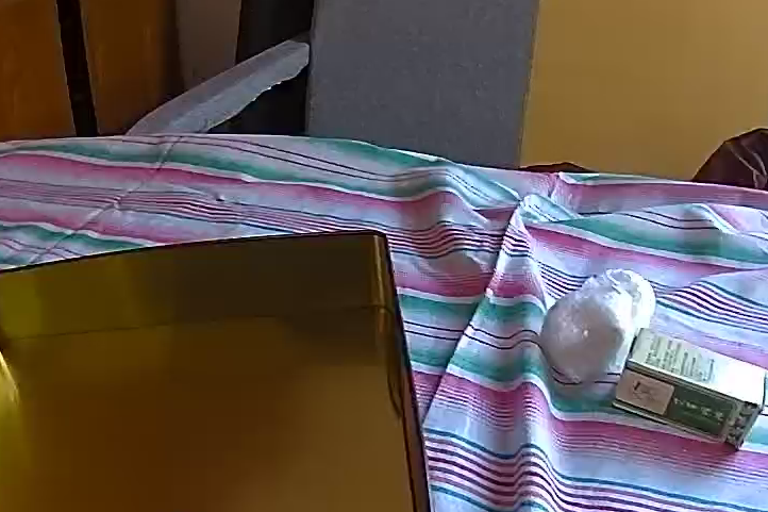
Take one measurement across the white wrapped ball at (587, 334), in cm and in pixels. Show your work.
True size ~ 7.3 cm
Endpoints: (560, 381), (627, 269)
Apparent size = sqrt((627 - 560)**2 + (381 - 269)**2) = 131 px
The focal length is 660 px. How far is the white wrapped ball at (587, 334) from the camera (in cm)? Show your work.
Depth = focal length * true size / apparent size = 660 * 7.3 / 131 = 36.8 cm
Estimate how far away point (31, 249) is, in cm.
43.8
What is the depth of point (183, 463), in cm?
28.4
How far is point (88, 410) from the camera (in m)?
0.30
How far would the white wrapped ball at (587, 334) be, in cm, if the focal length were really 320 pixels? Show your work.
Depth = focal length * true size / apparent size = 320 * 7.3 / 131 = 17.8 cm
